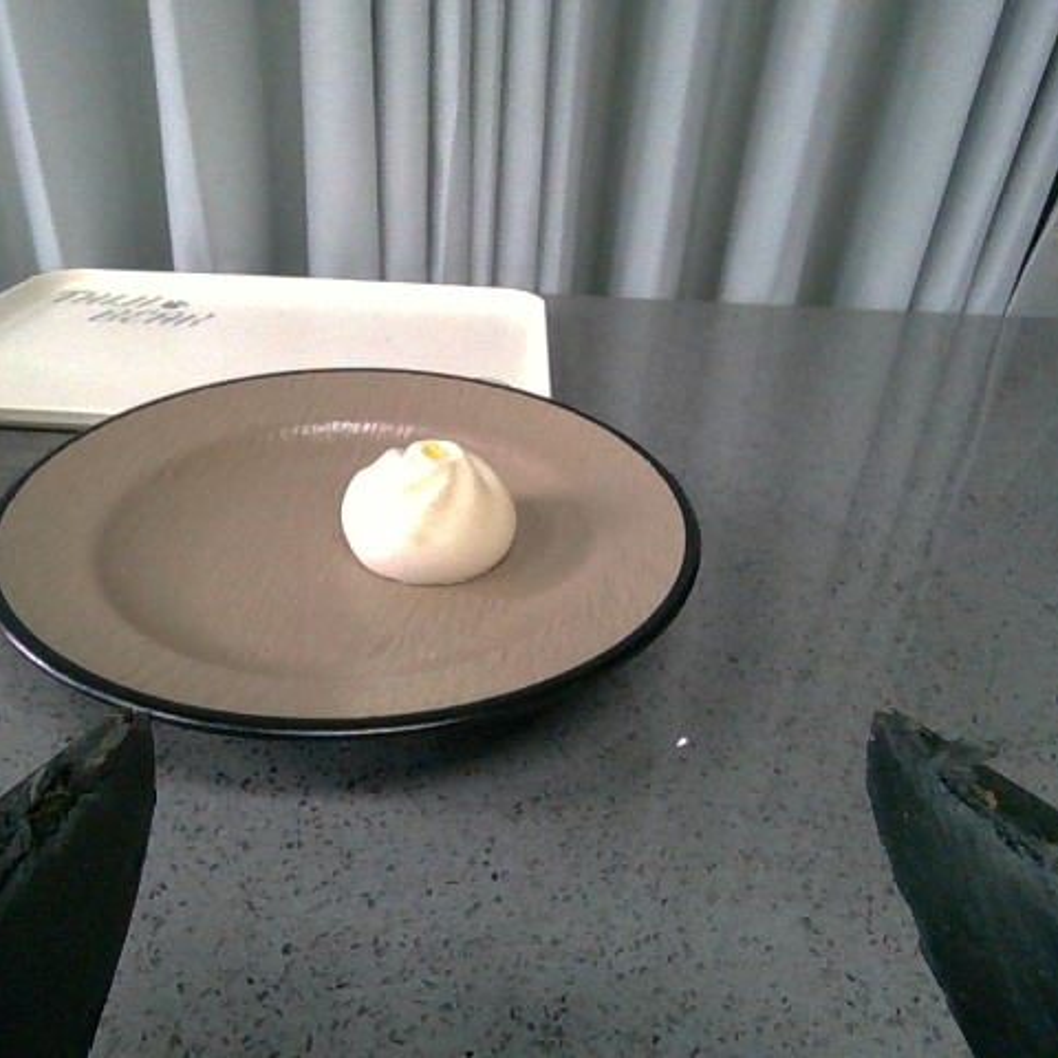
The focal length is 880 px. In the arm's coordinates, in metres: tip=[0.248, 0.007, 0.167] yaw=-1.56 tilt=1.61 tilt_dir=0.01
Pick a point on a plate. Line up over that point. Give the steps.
Plate: pixel (177, 596)
Going straight down, the gripper lands: below the image
Offset right in the image: about -0.087 m
Offset up in the image: about 0.161 m
Image right, in the arm's axes = (cos(yaw), sin(yaw)) = (cos(-1.56), sin(-1.56)) = (0.011, -1.000)
Image up, in the arm's axes = (-sin(yaw), cos(yaw)) = (1.000, 0.011)
Move = offset right * image right + offset up * image up = -0.087 * (0.011, -1.000) + 0.161 * (1.000, 0.011) = (0.160, 0.089) m
Target = tip + move = (0.248, 0.007) + (0.160, 0.089) = (0.408, 0.096) m
Length of the move = sqrt(0.160^2 + 0.089^2) = 0.183 m
Lined up before moving (within 0.02 m)? 0.183 >= 0.02, so no
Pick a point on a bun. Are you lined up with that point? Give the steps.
Bun: pixel (428, 510)
Going straight down, the gripper lands: below the image
Offset right in the image: about -0.006 m
Offset up in the image: about 0.169 m
Image right, in the arm's axes = (cos(yaw), sin(yaw)) = (cos(-1.56), sin(-1.56)) = (0.011, -1.000)
Image up, in the arm's axes = (-sin(yaw), cos(yaw)) = (1.000, 0.011)
Move = offset right * image right + offset up * image up = -0.006 * (0.011, -1.000) + 0.169 * (1.000, 0.011) = (0.169, 0.008) m
Target = tip + move = (0.248, 0.007) + (0.169, 0.008) = (0.417, 0.015) m
Length of the move = sqrt(0.169^2 + 0.008^2) = 0.169 m
Lined up (within 0.02 m)? 0.169 >= 0.02, so no
